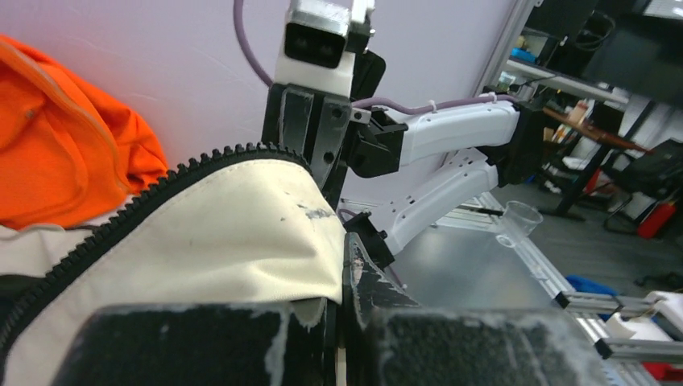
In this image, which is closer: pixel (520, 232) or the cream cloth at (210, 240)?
cream cloth at (210, 240)

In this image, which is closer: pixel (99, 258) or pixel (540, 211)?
pixel (99, 258)

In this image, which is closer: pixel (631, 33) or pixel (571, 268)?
pixel (571, 268)

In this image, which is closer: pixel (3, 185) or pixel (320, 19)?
pixel (320, 19)

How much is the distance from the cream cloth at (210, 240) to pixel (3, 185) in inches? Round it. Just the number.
25

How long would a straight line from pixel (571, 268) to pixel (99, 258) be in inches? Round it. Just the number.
111

